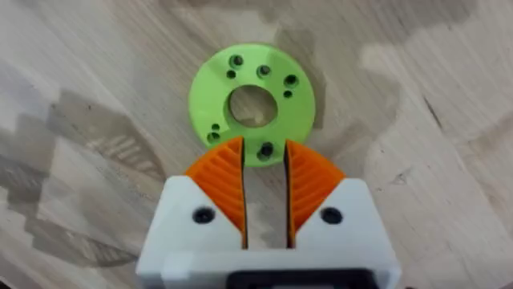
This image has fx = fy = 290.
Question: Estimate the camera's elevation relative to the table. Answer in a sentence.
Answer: The camera is at 8.3 in.

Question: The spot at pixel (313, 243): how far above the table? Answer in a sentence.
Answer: Its height is 5.7 in.

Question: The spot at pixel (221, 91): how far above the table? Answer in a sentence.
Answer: It's 0.8 in up.

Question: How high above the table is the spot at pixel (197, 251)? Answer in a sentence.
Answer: Its height is 6.0 in.

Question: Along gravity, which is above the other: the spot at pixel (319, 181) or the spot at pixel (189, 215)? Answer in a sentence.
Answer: The spot at pixel (189, 215) is higher.

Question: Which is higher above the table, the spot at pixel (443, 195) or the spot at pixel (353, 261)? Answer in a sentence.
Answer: It's the spot at pixel (353, 261).

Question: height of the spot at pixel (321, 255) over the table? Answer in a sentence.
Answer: It's 5.9 in up.

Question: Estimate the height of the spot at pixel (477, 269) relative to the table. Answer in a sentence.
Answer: Its height is 0.0 in.

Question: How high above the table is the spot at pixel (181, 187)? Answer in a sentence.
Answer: Its height is 5.0 in.

